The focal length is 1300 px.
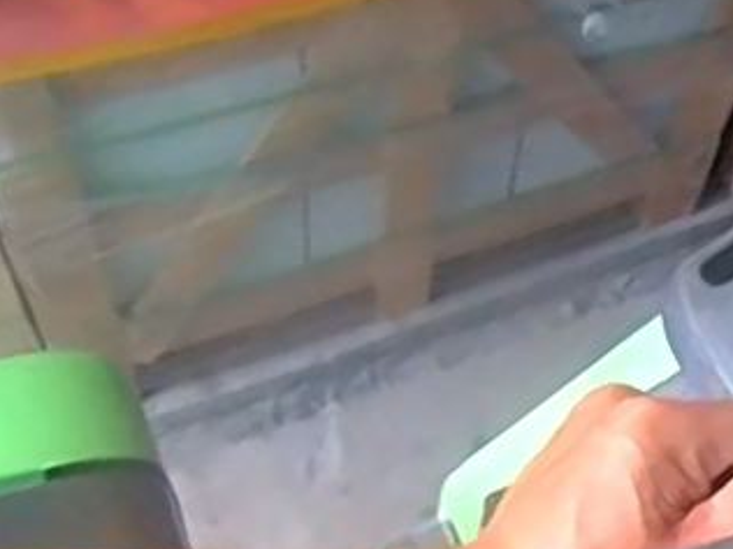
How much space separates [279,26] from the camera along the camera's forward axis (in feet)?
4.71

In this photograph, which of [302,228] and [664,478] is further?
[302,228]

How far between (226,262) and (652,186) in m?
0.70

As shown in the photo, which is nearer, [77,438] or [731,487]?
[731,487]

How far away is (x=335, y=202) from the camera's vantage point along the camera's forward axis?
182.1 centimetres

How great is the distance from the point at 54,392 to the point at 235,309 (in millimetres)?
1120

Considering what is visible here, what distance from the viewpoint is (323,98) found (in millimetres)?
1591

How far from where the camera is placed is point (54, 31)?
4.349ft

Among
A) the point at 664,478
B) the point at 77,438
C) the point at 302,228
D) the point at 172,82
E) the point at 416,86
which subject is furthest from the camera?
the point at 302,228

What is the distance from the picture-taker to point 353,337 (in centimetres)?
211.4

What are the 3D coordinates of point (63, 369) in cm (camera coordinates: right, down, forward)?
(-18.8, 5.8, 85.1)

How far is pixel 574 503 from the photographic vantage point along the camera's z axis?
36.9cm

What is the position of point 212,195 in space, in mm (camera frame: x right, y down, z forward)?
(-196, -102, 1705)

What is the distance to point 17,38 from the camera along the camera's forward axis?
1322 millimetres

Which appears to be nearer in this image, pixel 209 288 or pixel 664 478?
pixel 664 478

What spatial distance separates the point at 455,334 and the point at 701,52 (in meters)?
0.65

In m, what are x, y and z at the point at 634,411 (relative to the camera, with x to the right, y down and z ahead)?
(0.076, 0.039, 0.371)

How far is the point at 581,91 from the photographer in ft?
5.78

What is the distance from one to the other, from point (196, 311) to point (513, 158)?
1.661 feet

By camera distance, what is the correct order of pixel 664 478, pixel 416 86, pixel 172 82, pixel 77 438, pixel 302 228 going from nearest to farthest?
pixel 664 478 < pixel 77 438 < pixel 172 82 < pixel 416 86 < pixel 302 228

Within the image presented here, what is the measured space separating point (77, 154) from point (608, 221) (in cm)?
93.4

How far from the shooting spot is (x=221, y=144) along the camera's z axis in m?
1.61

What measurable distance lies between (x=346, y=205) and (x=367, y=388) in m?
0.44
